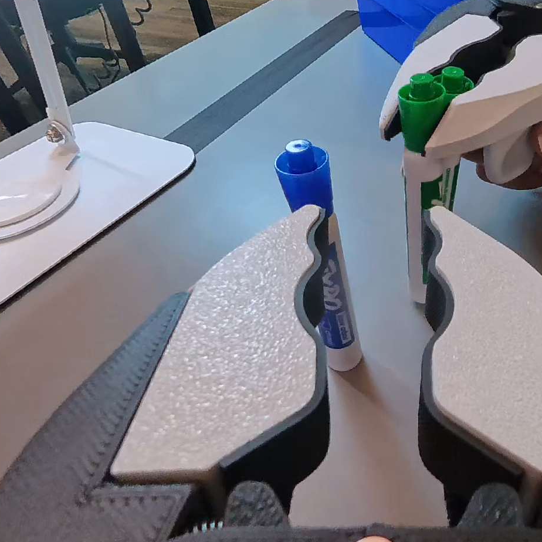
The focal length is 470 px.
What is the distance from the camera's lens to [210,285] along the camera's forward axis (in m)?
0.101

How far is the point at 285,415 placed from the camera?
0.073m

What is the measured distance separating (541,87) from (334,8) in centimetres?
55.7

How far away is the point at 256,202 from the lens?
34.9 cm

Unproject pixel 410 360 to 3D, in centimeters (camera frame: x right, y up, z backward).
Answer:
(7.1, -4.4, -22.8)

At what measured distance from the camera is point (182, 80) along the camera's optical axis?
538 mm

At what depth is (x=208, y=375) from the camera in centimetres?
8.2

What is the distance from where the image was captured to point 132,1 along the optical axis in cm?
363.7

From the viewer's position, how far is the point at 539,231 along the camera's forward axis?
264 mm

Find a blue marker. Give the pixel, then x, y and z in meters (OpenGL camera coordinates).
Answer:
[341,304], at (0.032, -0.014, -0.202)

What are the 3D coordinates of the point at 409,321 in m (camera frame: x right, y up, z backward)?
(0.076, -0.026, -0.244)

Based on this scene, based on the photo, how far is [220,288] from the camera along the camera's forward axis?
0.100m
